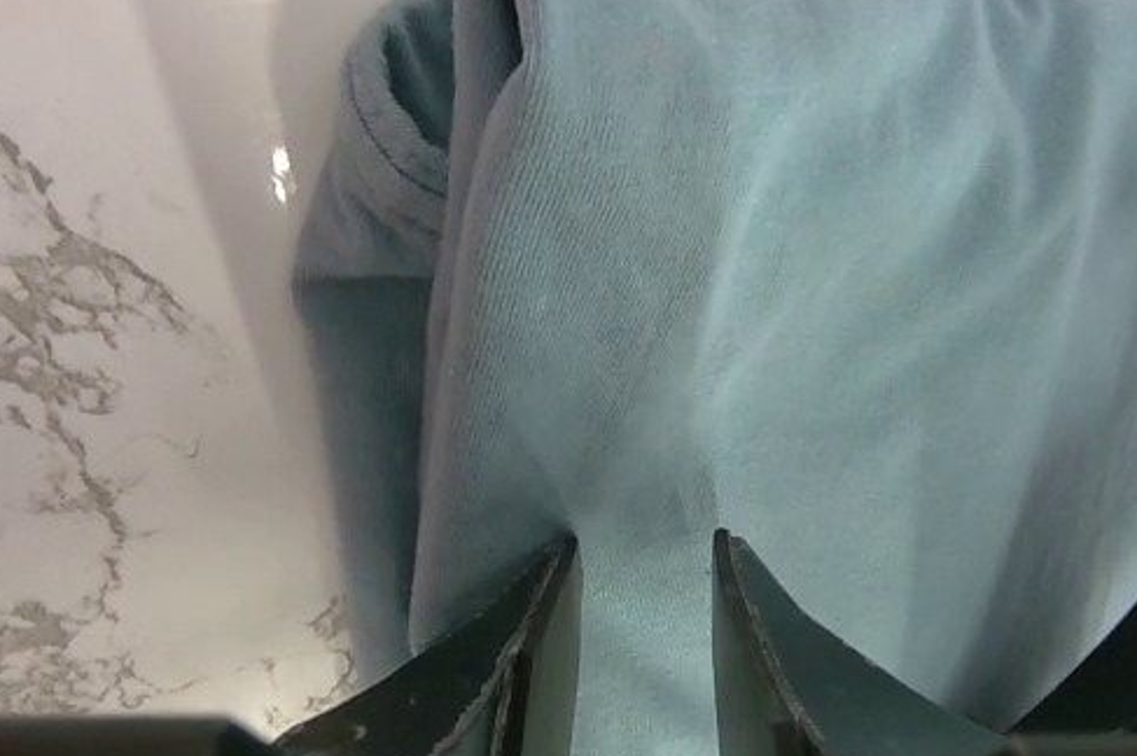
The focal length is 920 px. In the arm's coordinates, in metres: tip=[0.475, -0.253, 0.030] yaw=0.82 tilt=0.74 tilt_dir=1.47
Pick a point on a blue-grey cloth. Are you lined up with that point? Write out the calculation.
Blue-grey cloth: at (785, 229)
Going straight down, the gripper lands at: (640, 552)
Offset right in the image ≈ 0.020 m
Offset up in the image ≈ 0.052 m
Image right, in the arm's axes = (cos(yaw), sin(yaw)) = (cos(0.82), sin(0.82)) = (0.682, 0.731)
Image up, in the arm's axes = (-sin(yaw), cos(yaw)) = (-0.731, 0.682)
Move = offset right · image right + offset up · image up = 0.020 · (0.682, 0.731) + 0.052 · (-0.731, 0.682) = (-0.024, 0.050) m
Goal = tip + move = (0.475, -0.253) + (-0.024, 0.050) = (0.451, -0.203) m
Length of the move = √((-0.024)² + 0.050²) = 0.055 m
Lined up (within 0.02 m)? 0.055 ≥ 0.02, so no
